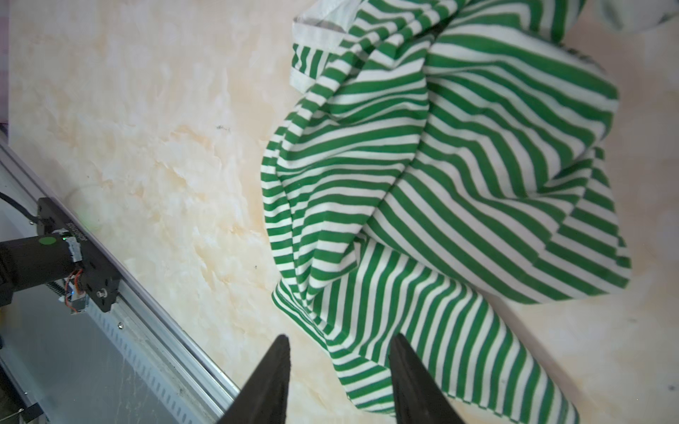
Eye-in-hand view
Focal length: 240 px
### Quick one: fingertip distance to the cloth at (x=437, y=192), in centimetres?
9.2 cm

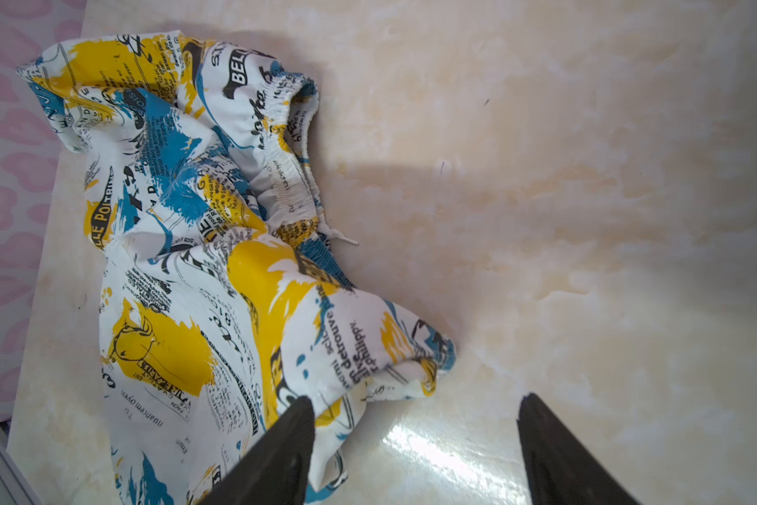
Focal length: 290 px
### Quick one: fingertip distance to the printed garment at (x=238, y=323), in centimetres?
15.2 cm

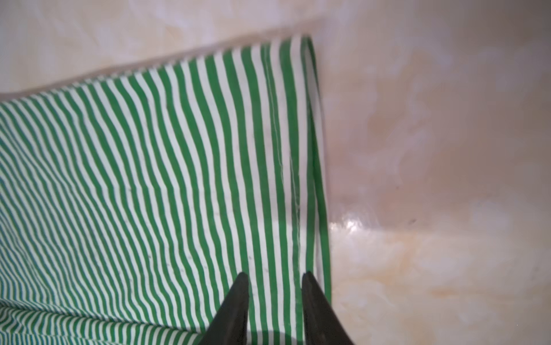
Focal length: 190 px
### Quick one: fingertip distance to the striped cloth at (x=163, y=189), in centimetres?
9.1 cm

